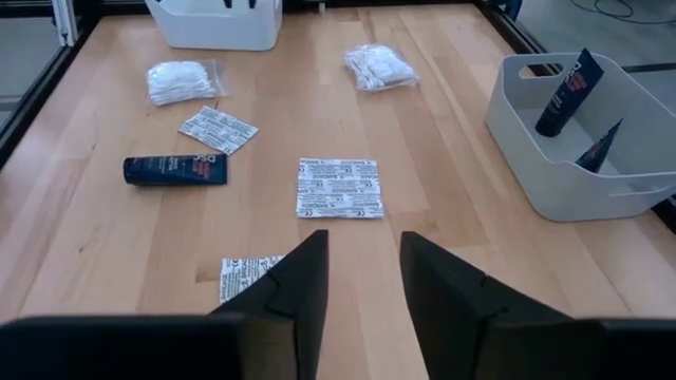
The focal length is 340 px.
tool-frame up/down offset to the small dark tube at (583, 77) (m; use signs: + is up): 0.040
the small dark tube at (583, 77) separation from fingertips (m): 0.391
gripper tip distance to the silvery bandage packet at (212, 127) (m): 0.378
